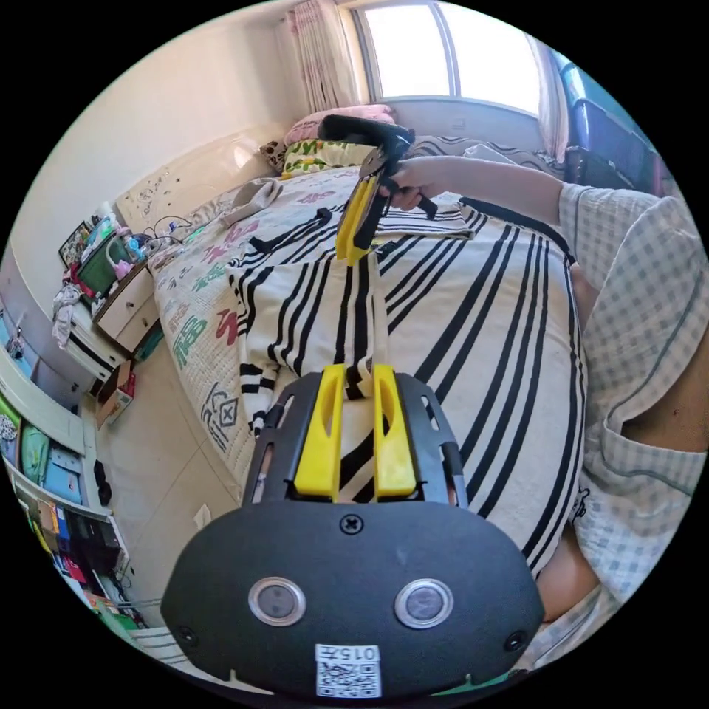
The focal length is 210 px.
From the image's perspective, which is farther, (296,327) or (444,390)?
(296,327)

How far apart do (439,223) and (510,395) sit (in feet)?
1.16

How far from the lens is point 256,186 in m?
0.59

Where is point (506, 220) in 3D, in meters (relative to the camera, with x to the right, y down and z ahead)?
(0.347, -0.327, 0.339)

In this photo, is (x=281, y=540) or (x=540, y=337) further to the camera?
(x=540, y=337)

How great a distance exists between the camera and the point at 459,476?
6.1 cm

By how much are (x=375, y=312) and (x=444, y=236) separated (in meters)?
0.23

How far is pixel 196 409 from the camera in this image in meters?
0.22

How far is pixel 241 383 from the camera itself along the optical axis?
0.613 ft

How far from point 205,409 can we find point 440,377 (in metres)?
0.26

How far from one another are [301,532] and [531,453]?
0.526 ft

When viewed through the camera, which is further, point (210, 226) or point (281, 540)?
point (210, 226)

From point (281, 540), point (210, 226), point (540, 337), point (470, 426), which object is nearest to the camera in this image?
point (281, 540)

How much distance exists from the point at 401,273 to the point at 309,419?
0.24 m

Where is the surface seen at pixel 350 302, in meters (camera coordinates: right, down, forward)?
(-0.008, -0.065, 0.226)

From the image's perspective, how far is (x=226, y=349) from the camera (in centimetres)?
23.4

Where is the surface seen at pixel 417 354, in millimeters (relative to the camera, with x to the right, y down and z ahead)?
(55, -5, 184)

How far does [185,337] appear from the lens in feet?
0.93

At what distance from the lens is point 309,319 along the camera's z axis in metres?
0.22

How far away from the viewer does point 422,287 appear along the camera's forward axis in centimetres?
23.9

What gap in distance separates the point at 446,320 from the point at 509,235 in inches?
11.70

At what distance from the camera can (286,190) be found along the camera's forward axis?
727mm

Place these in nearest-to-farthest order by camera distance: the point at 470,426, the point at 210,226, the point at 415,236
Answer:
the point at 470,426
the point at 415,236
the point at 210,226
